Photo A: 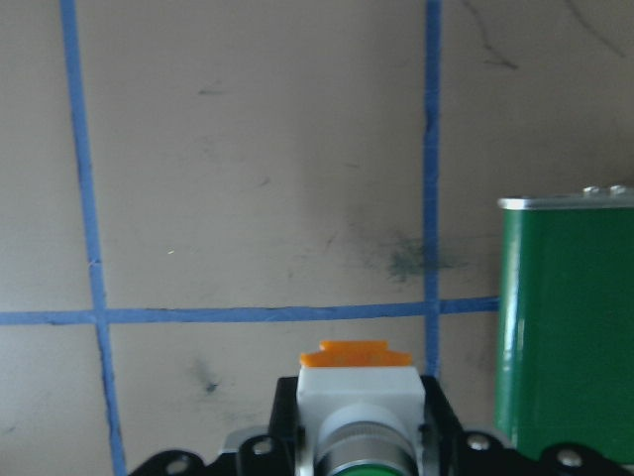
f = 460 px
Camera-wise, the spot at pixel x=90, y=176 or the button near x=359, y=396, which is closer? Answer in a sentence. Pretty sure it's the button near x=359, y=396.
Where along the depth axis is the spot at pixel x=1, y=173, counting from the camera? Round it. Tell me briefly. About 32 cm.
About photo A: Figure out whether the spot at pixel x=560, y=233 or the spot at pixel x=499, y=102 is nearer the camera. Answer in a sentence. I'd say the spot at pixel x=560, y=233.
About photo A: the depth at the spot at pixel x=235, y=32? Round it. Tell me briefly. Somewhere near 30 cm.
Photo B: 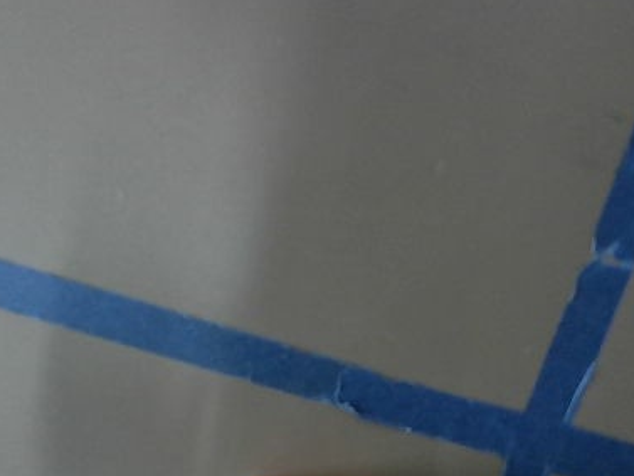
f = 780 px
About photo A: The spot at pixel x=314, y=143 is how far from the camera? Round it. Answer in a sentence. The camera is 31 cm from the spot at pixel x=314, y=143.
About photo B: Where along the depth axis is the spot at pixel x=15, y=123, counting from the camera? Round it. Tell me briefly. Close to 15 cm.
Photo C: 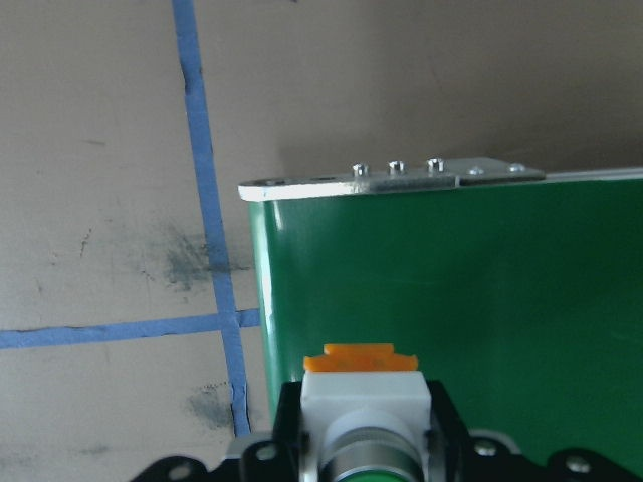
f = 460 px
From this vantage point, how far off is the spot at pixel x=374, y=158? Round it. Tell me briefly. Depth: 24 cm.
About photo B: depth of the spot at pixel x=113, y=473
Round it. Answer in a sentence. The camera is 16 cm from the spot at pixel x=113, y=473.
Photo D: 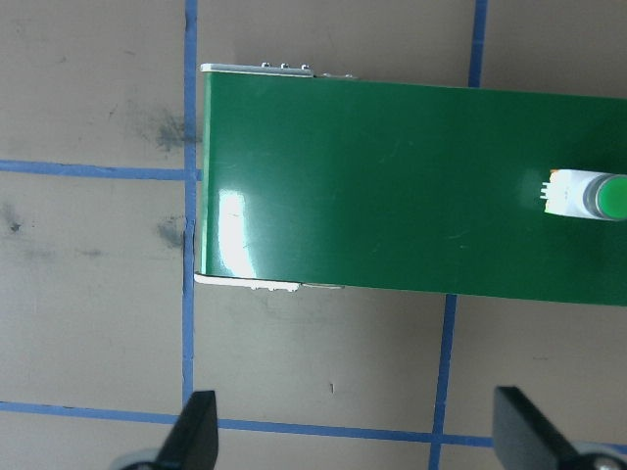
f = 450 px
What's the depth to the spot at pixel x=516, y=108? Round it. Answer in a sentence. That's 32 cm.
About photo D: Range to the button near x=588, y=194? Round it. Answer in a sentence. I'd estimate 29 cm.
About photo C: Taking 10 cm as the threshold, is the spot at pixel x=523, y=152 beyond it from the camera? yes
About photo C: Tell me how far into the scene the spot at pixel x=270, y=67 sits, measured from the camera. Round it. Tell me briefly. 23 cm or so.
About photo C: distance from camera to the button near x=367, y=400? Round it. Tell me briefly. Approximately 13 cm.
